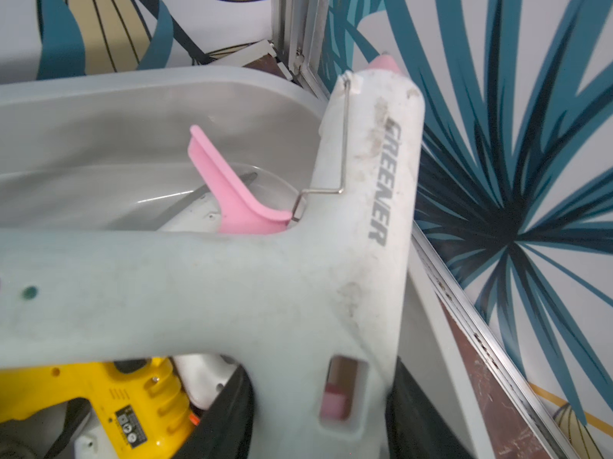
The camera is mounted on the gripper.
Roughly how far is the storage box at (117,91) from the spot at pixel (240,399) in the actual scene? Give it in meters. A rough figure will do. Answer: 0.14m.
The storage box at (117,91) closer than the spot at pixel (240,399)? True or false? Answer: False.
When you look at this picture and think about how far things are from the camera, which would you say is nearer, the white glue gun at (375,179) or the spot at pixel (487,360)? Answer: The white glue gun at (375,179).
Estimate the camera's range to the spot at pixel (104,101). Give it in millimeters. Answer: 130mm.
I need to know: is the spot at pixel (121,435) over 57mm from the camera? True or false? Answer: True.
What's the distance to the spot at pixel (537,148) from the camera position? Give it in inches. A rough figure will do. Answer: 6in.
